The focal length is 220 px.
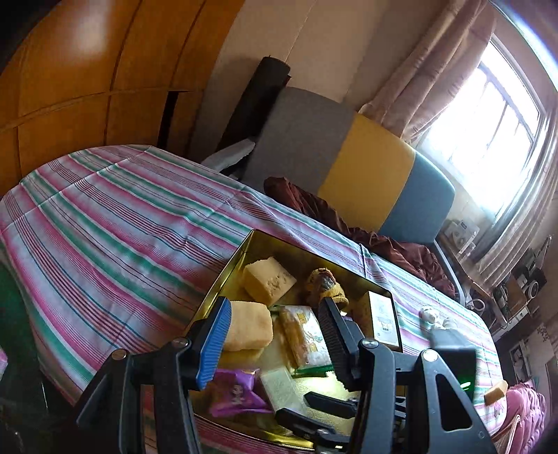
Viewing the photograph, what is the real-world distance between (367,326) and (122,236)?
40.1 centimetres

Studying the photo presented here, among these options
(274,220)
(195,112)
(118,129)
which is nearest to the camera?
(274,220)

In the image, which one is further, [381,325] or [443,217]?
[443,217]

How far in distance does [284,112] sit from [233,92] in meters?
0.446

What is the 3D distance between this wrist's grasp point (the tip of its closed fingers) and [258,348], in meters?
0.133

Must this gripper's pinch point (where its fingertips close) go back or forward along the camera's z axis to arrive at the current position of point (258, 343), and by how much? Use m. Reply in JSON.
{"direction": "forward", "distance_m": 0.085}

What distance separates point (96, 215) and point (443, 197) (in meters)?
1.427

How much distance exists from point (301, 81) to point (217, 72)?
521mm

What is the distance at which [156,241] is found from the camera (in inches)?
11.96

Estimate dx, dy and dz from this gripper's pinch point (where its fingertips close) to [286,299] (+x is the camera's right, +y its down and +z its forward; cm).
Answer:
(1.9, 4.9, 18.6)

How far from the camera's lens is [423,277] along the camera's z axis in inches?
23.13

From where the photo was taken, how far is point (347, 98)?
0.955 meters

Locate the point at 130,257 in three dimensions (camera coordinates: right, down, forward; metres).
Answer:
(-0.209, 0.020, 0.264)

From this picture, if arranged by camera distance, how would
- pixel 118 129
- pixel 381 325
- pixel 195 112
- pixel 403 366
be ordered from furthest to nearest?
pixel 195 112 > pixel 118 129 > pixel 381 325 > pixel 403 366

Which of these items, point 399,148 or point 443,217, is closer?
point 399,148

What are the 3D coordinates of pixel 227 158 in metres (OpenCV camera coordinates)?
(-0.163, -0.301, 0.697)

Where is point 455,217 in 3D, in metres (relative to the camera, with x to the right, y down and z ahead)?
(1.372, -0.201, 1.177)

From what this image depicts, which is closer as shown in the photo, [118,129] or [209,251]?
[209,251]

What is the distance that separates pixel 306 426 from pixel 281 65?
1.278m

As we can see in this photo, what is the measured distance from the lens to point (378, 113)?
0.906 metres

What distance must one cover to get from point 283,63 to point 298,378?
4.146 ft

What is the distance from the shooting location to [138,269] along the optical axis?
10.09 inches

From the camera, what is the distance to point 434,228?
969 millimetres

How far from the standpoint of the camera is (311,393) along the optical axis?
0.565ft

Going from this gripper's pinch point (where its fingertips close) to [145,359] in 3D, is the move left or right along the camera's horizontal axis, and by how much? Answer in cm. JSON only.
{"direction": "left", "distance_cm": 5.2}

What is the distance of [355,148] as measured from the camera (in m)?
0.887

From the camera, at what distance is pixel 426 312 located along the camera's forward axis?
403 mm
